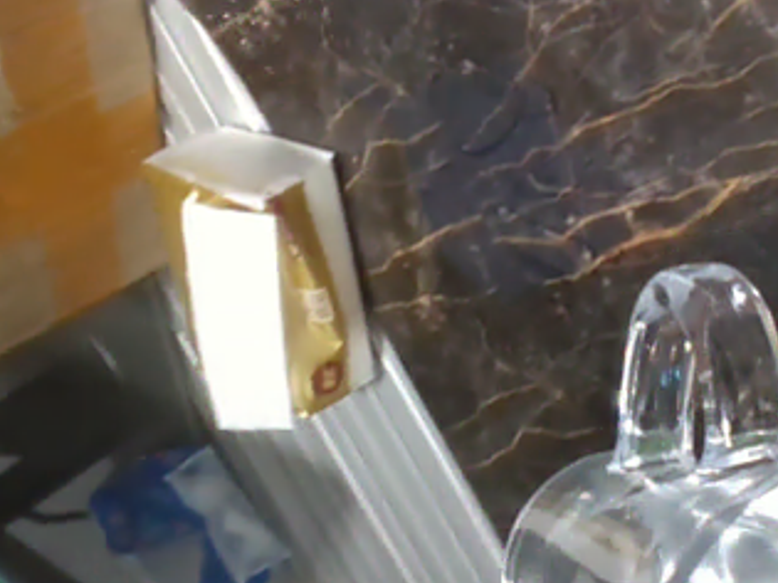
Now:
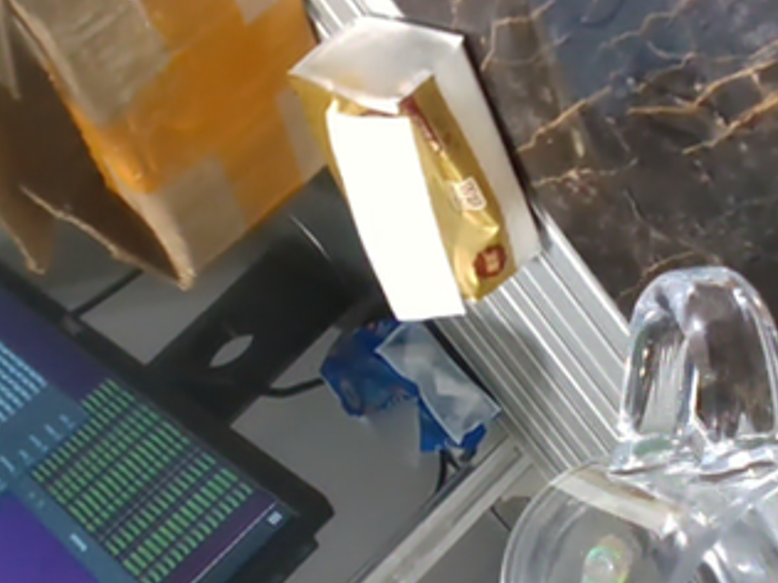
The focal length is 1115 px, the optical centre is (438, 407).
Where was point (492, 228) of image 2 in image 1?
[336, 343]
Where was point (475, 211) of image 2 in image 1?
[321, 323]
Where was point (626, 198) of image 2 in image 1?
[476, 327]
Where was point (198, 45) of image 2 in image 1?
[48, 119]
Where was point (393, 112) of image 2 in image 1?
[259, 208]
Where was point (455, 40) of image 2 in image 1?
[326, 156]
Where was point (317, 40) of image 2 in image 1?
[164, 144]
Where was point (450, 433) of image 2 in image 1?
[233, 574]
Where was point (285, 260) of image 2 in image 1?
[63, 382]
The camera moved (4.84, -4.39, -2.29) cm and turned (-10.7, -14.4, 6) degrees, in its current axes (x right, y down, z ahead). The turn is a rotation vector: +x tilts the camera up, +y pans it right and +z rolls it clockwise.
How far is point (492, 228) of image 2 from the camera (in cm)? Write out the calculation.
In image 1: (336, 343)
Lens distortion: small
Without the rotation = (336, 343) rotated by (10.7, 14.4, -6) degrees = (602, 124)
Shift in x = 602 − 492 = 110 px
Pixels from centre = 602 − 438 = 164 px
Depth = (focal length × move right − pixels from centre × move ahead) / shift = (1115 × 4.84 − 164 × (-2.29)) / 110 = (5396.6 − (-375.56)) / 110 = 5772.16 / 110 = 52.5 cm
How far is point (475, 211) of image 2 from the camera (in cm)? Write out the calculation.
In image 1: (321, 323)
Lens distortion: small
Without the rotation = (321, 323) rotated by (10.7, 14.4, -6) degrees = (584, 105)
Shift in x = 584 − 475 = 109 px
Pixels from centre = 584 − 438 = 146 px
Depth = (focal length × move right − pixels from centre × move ahead) / shift = (1115 × 4.84 − 146 × (-2.29)) / 109 = (5396.6 − (-334.34)) / 109 = 5730.94 / 109 = 52.6 cm
